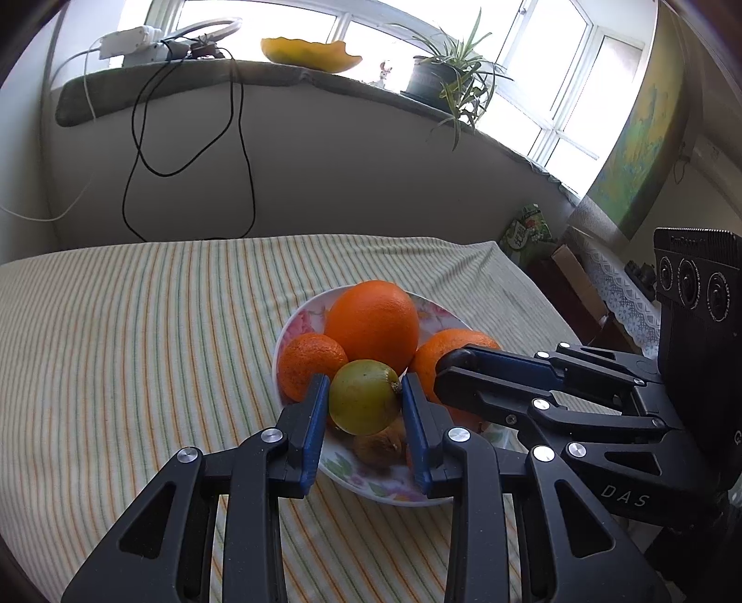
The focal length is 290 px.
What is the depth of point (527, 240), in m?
0.763
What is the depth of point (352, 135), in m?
0.437
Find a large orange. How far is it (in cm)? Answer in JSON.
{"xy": [374, 323], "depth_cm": 17.0}
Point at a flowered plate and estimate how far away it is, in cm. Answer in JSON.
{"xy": [393, 486], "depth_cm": 13.3}
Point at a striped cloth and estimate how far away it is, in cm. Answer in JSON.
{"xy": [135, 352], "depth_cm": 15.7}
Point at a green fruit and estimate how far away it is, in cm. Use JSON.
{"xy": [364, 390], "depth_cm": 11.2}
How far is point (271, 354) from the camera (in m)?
0.204
